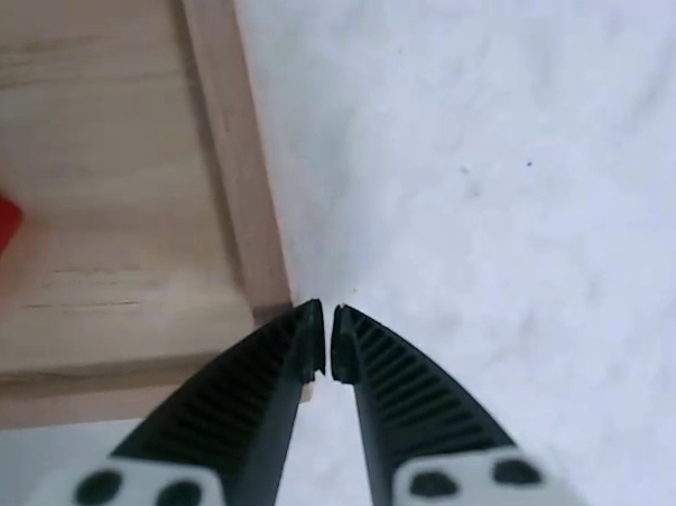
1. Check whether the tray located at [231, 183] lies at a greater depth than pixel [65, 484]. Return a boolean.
True
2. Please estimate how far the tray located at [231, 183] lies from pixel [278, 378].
49 mm
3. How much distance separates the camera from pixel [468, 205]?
127 mm
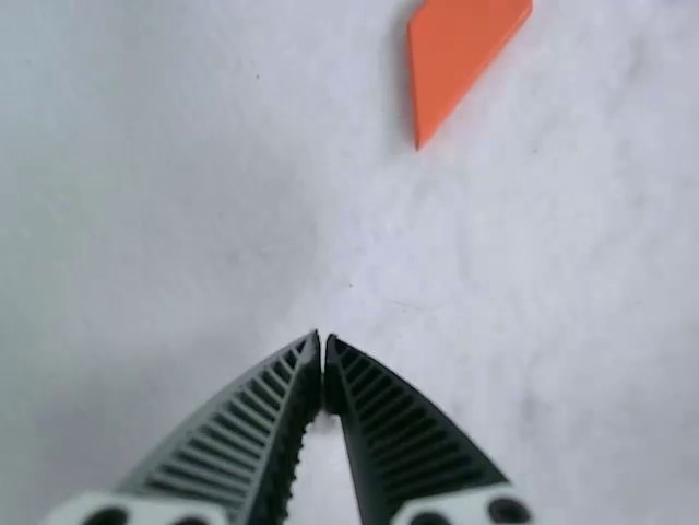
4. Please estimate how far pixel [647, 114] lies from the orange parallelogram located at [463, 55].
57 mm
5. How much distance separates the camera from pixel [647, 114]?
142 mm
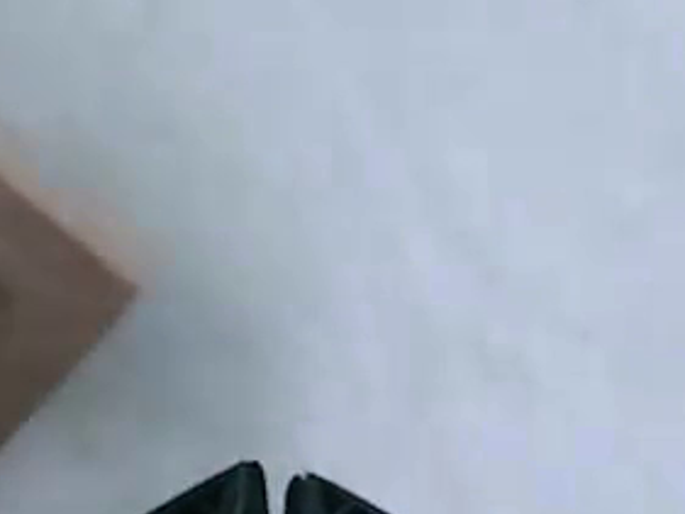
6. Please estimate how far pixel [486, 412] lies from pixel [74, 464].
51 mm
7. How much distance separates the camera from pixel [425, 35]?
112 mm
